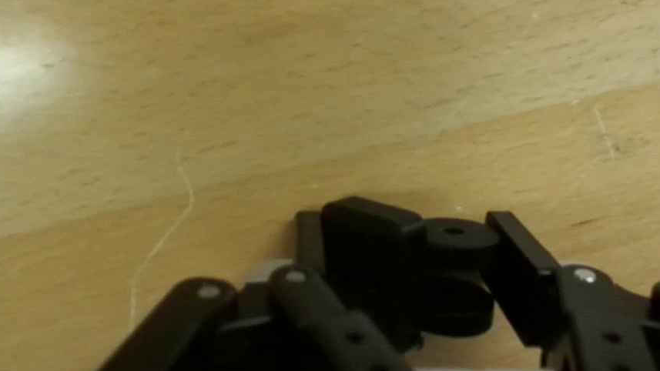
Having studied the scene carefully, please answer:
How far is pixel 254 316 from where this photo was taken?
0.374ft

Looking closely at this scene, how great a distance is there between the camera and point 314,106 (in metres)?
0.162

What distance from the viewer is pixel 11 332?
16.8 centimetres

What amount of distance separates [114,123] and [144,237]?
0.035 m

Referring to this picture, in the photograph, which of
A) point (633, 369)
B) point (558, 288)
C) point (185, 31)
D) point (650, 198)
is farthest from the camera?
point (650, 198)

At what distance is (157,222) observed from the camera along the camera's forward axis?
0.165 m

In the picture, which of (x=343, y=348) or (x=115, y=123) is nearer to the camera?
(x=343, y=348)

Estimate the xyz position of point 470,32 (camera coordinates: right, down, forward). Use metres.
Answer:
(0.040, -0.044, 0.162)

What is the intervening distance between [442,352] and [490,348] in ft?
0.051

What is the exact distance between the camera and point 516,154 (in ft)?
0.563

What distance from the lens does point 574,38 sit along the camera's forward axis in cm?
16.5

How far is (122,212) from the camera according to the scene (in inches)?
6.40

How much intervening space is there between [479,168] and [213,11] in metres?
0.089

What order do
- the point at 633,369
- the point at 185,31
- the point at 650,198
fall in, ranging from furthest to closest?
the point at 650,198 → the point at 185,31 → the point at 633,369

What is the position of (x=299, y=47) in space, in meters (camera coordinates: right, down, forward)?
(-0.009, -0.039, 0.157)

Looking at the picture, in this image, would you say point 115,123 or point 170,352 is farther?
point 115,123

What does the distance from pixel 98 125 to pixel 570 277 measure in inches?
4.95

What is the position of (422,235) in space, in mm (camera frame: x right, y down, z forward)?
(23, 13, 145)

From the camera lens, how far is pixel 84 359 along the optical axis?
6.77 inches

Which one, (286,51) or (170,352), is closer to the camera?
(170,352)

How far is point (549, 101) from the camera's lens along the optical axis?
0.554 ft

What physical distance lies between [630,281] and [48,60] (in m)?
0.187

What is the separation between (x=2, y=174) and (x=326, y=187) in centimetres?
9.3
